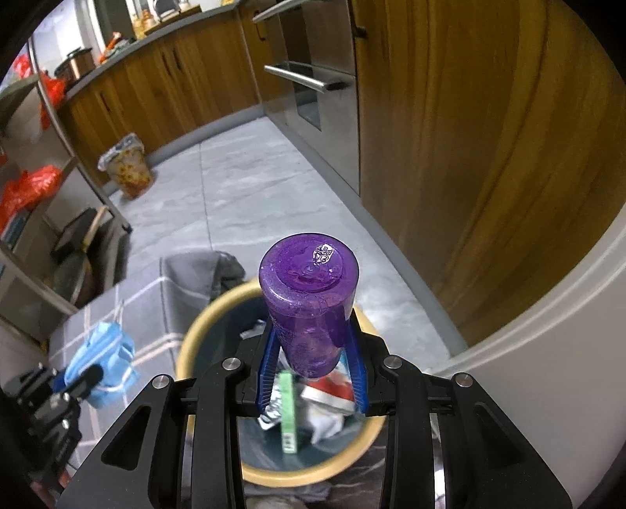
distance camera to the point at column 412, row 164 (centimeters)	34.0
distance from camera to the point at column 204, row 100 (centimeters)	103.7
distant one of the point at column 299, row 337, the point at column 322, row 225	point at column 322, row 225
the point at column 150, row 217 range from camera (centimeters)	88.7
